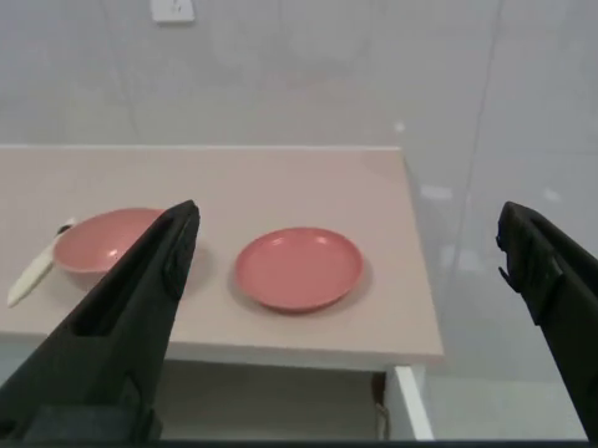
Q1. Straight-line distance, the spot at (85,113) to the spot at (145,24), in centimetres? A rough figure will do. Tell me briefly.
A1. Best guess: 28 centimetres.

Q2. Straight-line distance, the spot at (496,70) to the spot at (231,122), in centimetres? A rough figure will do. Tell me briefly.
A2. Best guess: 58 centimetres.

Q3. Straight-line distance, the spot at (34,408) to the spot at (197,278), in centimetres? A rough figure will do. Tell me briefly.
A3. Best guess: 51 centimetres.

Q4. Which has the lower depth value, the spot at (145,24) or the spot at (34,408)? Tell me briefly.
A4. The spot at (34,408), by the look of it.

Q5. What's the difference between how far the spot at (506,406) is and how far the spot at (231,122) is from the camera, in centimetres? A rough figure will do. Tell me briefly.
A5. 20 centimetres more distance.

